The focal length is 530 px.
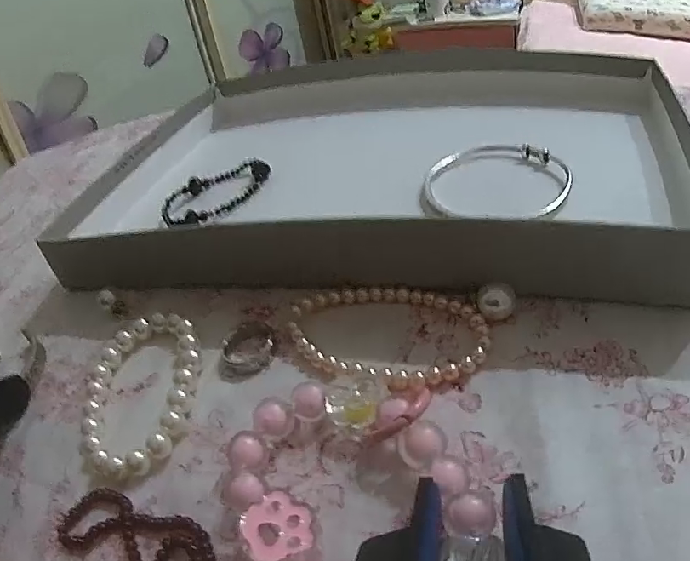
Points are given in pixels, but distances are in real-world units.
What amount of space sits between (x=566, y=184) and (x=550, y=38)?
1470 mm

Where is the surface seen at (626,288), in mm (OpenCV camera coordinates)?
(93, 0, 156)

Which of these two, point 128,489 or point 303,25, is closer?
point 128,489

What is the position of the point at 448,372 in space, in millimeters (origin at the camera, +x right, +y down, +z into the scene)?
(32, 28, 156)

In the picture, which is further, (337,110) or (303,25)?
(303,25)

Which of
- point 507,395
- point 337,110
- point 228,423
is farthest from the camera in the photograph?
point 337,110

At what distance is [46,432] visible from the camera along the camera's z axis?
0.191 meters

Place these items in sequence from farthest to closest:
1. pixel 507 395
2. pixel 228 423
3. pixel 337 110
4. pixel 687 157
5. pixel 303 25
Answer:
1. pixel 303 25
2. pixel 337 110
3. pixel 687 157
4. pixel 228 423
5. pixel 507 395

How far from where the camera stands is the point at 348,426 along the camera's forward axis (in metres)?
0.151

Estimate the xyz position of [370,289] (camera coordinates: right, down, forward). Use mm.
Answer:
(10, 3, 197)

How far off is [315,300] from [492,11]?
1.902 meters

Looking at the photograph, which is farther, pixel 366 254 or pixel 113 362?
pixel 113 362

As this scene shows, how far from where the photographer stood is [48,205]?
0.407 m

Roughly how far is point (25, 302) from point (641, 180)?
1.155ft

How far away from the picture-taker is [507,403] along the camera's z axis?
0.145 m

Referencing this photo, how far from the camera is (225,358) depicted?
190 millimetres

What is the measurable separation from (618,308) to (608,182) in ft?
0.285

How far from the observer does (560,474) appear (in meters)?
0.123

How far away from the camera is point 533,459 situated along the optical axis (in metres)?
0.129

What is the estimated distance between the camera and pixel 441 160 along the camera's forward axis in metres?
0.268

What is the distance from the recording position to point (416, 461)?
0.442 feet

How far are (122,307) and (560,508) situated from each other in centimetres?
20.8

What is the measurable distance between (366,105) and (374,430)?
0.856ft
